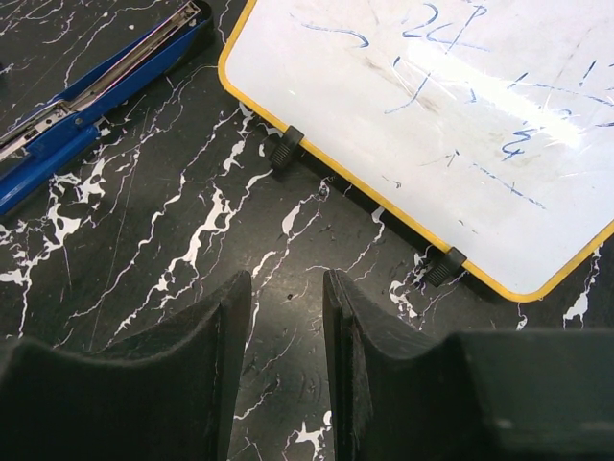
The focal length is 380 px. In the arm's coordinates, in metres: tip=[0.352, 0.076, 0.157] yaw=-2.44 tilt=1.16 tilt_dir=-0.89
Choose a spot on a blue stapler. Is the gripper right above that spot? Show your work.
Blue stapler: pixel (52, 134)
Where the gripper would land: (284, 307)
Error right in the picture ≈ -0.174 m
Error up in the picture ≈ 0.124 m
Picture right, in the arm's axes = (cos(yaw), sin(yaw)) = (cos(-2.44), sin(-2.44)) = (-0.764, -0.645)
Picture up, in the arm's axes = (-sin(yaw), cos(yaw)) = (0.645, -0.764)
Move = error right × picture right + error up × picture up = -0.174 × (-0.764, -0.645) + 0.124 × (0.645, -0.764) = (0.213, 0.017) m
Target = tip + move = (0.352, 0.076) + (0.213, 0.017) = (0.565, 0.093) m
Distance to move = √(0.213² + 0.017²) = 0.214 m
Lined up (within 0.02 m)? 0.214 ≥ 0.02, so no
